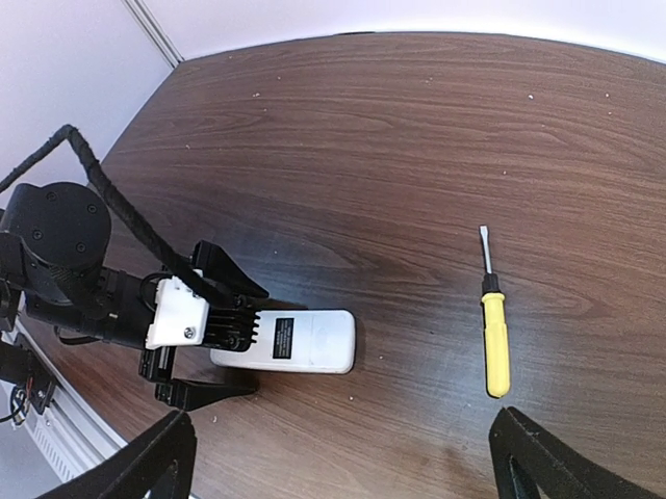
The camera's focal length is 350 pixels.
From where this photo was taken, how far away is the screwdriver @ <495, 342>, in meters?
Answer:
0.247 meters
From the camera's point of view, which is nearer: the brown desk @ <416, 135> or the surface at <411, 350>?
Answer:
The surface at <411, 350>
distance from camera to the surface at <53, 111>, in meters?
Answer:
0.542 meters
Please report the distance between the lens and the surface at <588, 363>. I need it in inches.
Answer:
8.9 inches
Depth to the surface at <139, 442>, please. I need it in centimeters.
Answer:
6.9 centimeters
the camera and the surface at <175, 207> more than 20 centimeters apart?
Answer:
Yep
